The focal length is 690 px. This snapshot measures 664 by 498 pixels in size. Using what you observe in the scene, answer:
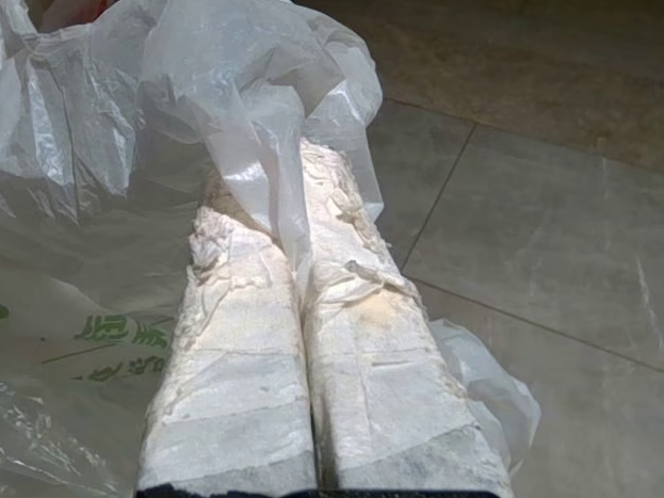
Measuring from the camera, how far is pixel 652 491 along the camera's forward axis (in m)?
0.837

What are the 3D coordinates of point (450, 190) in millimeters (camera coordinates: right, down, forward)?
(182, -95, 1132)

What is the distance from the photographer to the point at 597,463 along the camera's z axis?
855mm

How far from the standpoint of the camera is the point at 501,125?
1243mm

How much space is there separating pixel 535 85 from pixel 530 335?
0.557 m

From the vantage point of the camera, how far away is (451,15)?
1.476m

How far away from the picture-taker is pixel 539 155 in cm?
119.4

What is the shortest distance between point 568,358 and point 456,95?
21.85 inches

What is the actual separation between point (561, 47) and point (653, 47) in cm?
16.9

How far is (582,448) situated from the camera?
2.839 feet

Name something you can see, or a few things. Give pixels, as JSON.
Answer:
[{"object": "bag", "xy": [71, 170]}]

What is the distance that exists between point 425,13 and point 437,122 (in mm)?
365

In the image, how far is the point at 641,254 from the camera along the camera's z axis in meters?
1.058

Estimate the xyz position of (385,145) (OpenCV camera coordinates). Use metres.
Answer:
(0.086, -0.177, 1.196)

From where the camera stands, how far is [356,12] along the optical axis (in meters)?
1.480
